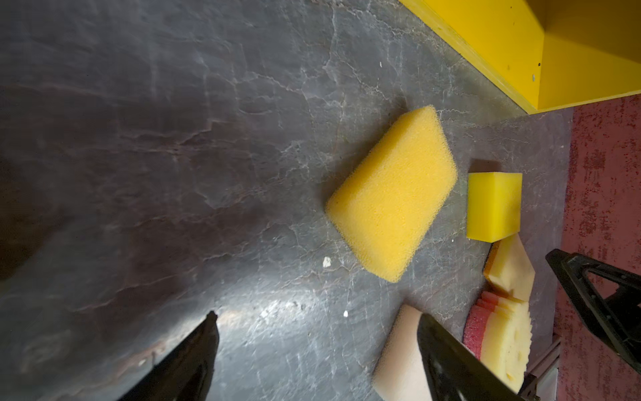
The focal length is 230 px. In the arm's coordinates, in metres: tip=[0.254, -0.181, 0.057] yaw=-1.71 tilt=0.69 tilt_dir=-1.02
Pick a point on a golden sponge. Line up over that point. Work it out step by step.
Golden sponge: pixel (391, 194)
Where the gripper would land: (270, 286)
Gap right in the image ≈ 0.075 m
Gap up in the image ≈ 0.052 m
Image right, in the arm's axes = (cos(yaw), sin(yaw)) = (cos(-1.71), sin(-1.71)) = (-0.139, -0.990)
Image up, in the arm's axes = (-sin(yaw), cos(yaw)) = (0.990, -0.139)
Move = gap right × image right + gap up × image up = 0.075 × (-0.139, -0.990) + 0.052 × (0.990, -0.139) = (0.041, -0.081) m
New position = tip + move = (0.254, -0.181) + (0.041, -0.081) = (0.295, -0.262) m
Distance to move = √(0.041² + (-0.081)²) = 0.091 m
Already lined up (within 0.02 m)? 0.091 ≥ 0.02, so no
